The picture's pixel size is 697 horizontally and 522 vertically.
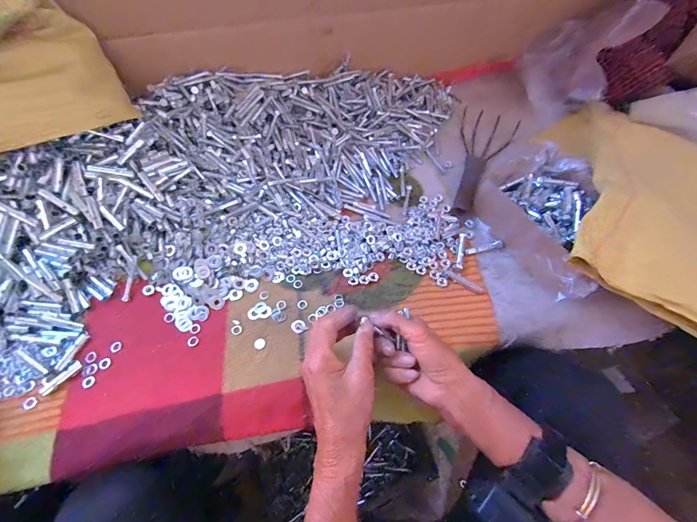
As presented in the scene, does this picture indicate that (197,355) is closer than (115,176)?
Yes

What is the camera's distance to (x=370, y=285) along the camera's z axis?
42.4 cm

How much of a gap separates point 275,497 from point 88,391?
24.6cm

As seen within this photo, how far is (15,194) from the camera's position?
15.71 inches

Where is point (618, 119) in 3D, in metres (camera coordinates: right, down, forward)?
(0.433, -0.228, 0.511)

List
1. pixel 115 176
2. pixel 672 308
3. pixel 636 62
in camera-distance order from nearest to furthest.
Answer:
pixel 672 308, pixel 115 176, pixel 636 62

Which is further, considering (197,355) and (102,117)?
(102,117)

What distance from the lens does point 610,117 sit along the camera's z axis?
517mm

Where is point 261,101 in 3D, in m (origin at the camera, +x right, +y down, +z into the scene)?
(-0.141, -0.259, 0.517)

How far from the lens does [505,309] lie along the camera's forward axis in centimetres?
42.0

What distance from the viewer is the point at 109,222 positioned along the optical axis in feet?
1.361

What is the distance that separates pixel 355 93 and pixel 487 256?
0.352m

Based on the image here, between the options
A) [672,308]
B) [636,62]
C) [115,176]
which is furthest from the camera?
[636,62]

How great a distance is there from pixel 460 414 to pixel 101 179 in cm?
50.9

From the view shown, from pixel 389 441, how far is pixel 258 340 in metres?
0.398

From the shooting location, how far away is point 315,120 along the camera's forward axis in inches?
21.27

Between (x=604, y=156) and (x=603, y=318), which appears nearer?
(x=603, y=318)

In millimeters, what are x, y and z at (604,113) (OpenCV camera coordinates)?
(420, -242, 522)

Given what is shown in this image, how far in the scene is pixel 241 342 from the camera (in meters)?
0.387

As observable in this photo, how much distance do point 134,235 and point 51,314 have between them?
0.130 meters

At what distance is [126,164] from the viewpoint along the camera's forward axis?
0.426 m

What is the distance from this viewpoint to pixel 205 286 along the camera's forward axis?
1.345 ft

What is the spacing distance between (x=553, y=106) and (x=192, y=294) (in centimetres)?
67.2
